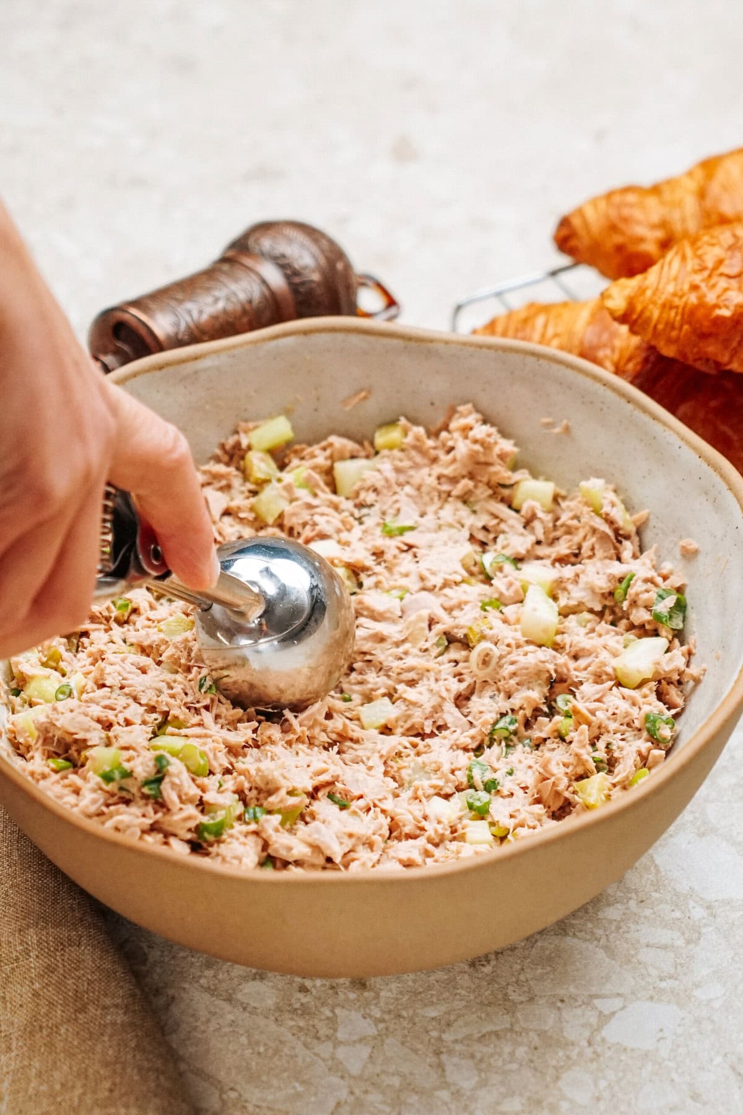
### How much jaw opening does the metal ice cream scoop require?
approx. 51 mm

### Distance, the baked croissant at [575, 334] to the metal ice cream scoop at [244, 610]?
approx. 220 mm

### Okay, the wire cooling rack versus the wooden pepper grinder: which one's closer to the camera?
the wooden pepper grinder

